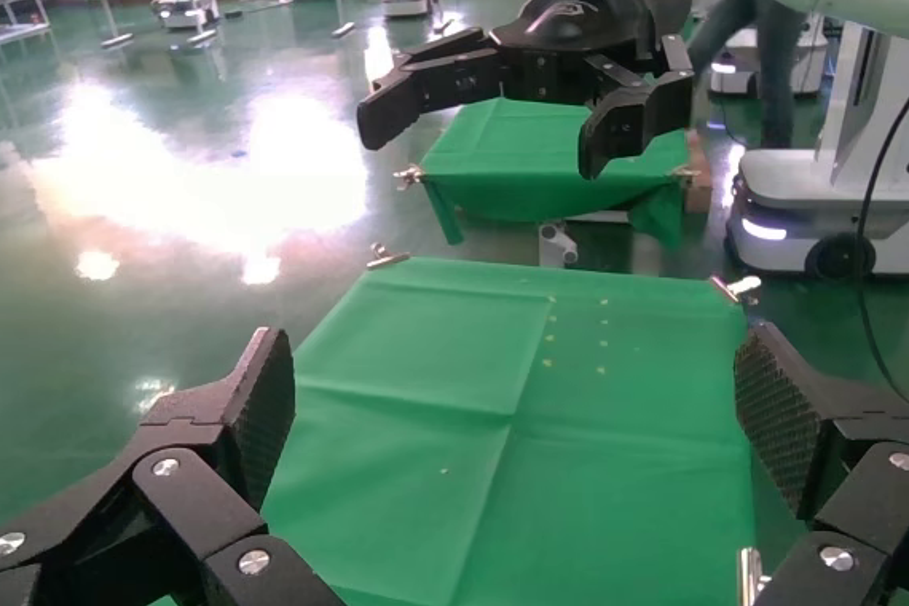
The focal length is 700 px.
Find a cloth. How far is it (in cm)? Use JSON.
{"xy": [503, 174], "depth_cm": 139.5}
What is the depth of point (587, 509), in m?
0.680
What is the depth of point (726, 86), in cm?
373.1
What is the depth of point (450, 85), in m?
0.327
